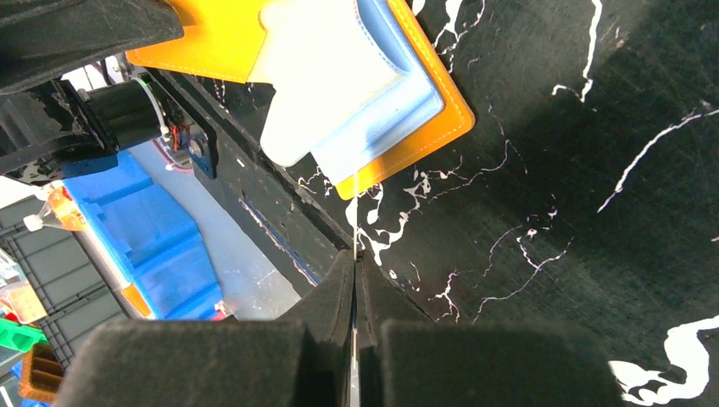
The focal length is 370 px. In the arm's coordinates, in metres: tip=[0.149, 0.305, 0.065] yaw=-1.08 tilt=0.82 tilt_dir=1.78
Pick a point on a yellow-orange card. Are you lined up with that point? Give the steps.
Yellow-orange card: at (453, 122)
Going straight down, the gripper lands at: (434, 198)
Error right in the picture ≈ 0.008 m
Error up in the picture ≈ 0.045 m
Picture right, in the arm's axes = (cos(yaw), sin(yaw)) = (cos(-1.08), sin(-1.08)) = (0.471, -0.882)
Picture up, in the arm's axes = (-sin(yaw), cos(yaw)) = (0.882, 0.471)
Move = error right × picture right + error up × picture up = 0.008 × (0.471, -0.882) + 0.045 × (0.882, 0.471) = (0.043, 0.014) m
Target = tip + move = (0.149, 0.305) + (0.043, 0.014) = (0.192, 0.319) m
Distance to move = √(0.043² + 0.014²) = 0.045 m
Lined up (within 0.02 m)? 0.045 ≥ 0.02, so no
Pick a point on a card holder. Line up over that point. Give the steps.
Card holder: at (342, 74)
Going straight down, the gripper lands at: (434, 198)
Error right in the picture ≈ -0.033 m
Error up in the picture ≈ 0.059 m
Picture right, in the arm's axes = (cos(yaw), sin(yaw)) = (cos(-1.08), sin(-1.08)) = (0.471, -0.882)
Picture up, in the arm's axes = (-sin(yaw), cos(yaw)) = (0.882, 0.471)
Move = error right × picture right + error up × picture up = -0.033 × (0.471, -0.882) + 0.059 × (0.882, 0.471) = (0.036, 0.057) m
Target = tip + move = (0.149, 0.305) + (0.036, 0.057) = (0.185, 0.362) m
Distance to move = √(0.036² + 0.057²) = 0.067 m
Lined up before moving (within 0.02 m)? 0.067 ≥ 0.02, so no
